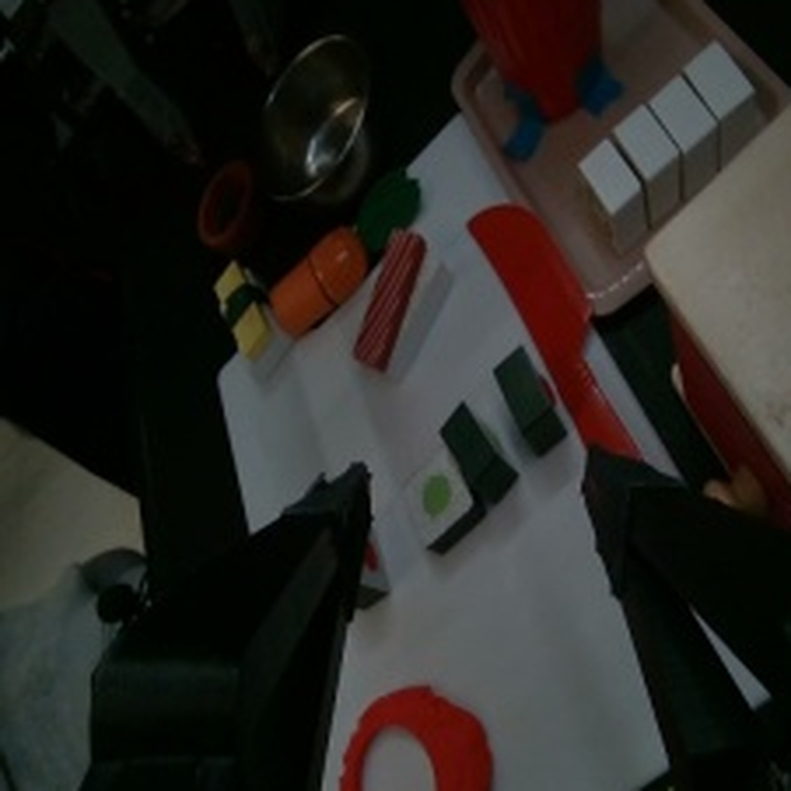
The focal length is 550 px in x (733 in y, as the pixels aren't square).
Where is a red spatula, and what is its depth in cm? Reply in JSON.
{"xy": [554, 309], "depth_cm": 33.3}
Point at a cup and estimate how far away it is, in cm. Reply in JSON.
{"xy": [540, 29], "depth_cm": 30.9}
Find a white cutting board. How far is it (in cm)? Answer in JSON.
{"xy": [519, 628], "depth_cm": 30.5}
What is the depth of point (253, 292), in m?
0.417
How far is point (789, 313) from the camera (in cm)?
18.3
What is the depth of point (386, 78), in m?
0.459
